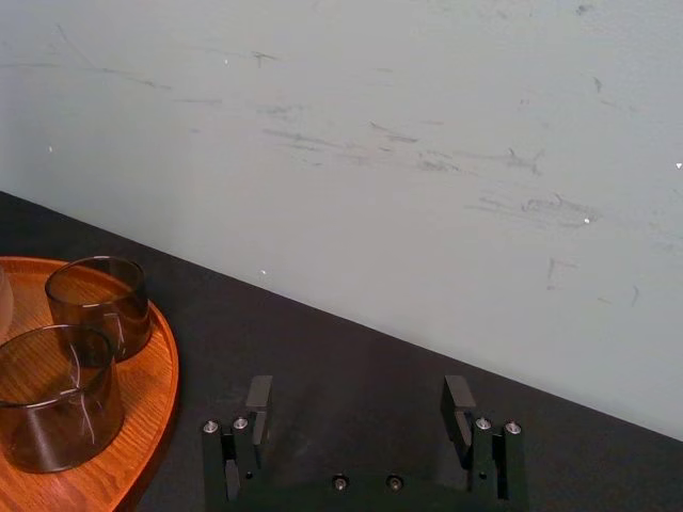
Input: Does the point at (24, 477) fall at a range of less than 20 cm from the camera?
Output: No.
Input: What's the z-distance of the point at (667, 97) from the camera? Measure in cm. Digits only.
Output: 27.9
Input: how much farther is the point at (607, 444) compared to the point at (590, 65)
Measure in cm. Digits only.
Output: 6.2
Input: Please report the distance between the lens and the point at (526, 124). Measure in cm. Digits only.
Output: 31.5
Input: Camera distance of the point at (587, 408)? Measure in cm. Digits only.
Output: 38.1
